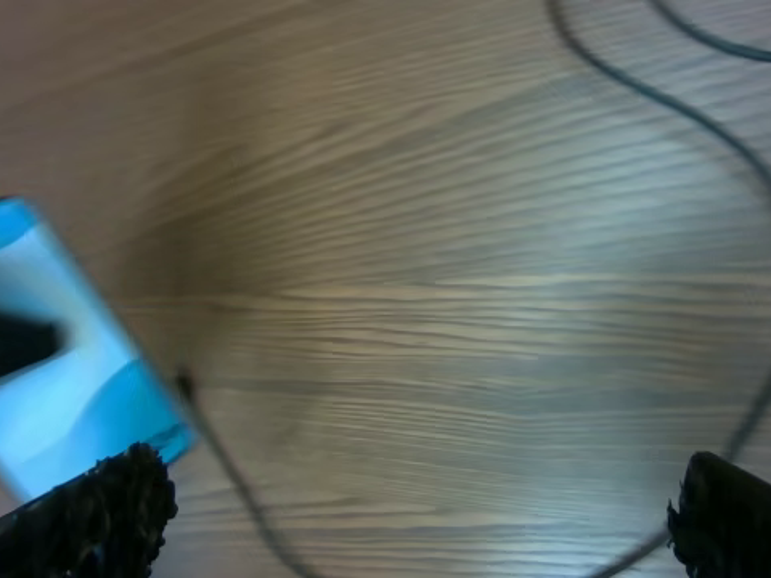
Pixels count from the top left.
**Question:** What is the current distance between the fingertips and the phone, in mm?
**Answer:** The fingertips are 235 millimeters from the phone.

